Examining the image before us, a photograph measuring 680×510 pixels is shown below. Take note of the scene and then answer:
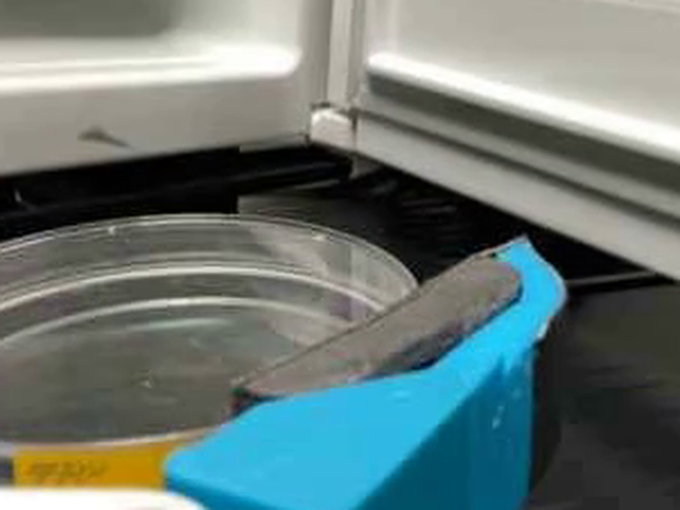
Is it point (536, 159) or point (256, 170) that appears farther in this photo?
point (256, 170)

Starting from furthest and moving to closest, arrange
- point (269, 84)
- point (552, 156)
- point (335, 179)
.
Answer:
point (335, 179) → point (269, 84) → point (552, 156)

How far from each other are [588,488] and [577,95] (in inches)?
5.48

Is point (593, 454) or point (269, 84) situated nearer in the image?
point (593, 454)

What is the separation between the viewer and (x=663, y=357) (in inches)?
14.07

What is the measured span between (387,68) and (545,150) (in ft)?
0.32

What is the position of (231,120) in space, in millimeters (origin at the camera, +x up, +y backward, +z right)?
(62, -471, -49)

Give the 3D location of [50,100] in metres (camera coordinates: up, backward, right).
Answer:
(0.060, -0.406, -0.111)

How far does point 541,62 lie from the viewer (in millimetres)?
360

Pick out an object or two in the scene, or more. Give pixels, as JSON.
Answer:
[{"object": "small yellow label", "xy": [93, 470]}]

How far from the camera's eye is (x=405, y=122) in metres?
0.44

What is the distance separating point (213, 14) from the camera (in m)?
0.53

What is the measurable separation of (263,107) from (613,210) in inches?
7.86

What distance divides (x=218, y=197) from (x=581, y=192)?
185mm

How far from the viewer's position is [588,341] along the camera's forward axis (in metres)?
0.37

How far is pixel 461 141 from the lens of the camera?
1.329 ft

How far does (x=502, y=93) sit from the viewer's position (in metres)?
0.37

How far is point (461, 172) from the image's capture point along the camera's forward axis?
41.0 cm
